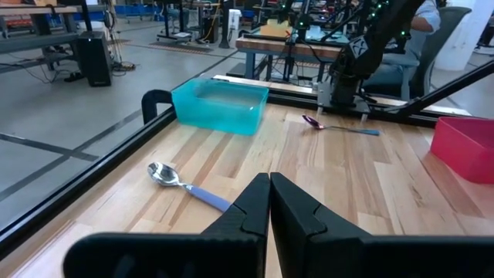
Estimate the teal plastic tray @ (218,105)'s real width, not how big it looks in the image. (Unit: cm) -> Close to 19 cm.
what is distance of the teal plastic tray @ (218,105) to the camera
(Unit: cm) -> I'd estimate 49 cm.
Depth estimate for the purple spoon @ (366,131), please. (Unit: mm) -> Close to 554 mm.
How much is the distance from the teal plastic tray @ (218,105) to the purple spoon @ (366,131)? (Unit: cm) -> 33 cm
